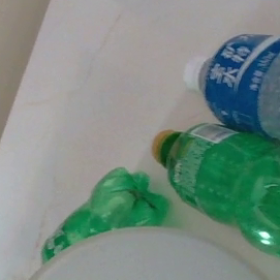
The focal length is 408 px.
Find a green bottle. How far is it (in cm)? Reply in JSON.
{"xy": [255, 183], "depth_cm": 21.2}
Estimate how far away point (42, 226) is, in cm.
47.1
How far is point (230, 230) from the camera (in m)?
0.290
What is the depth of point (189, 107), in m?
0.352
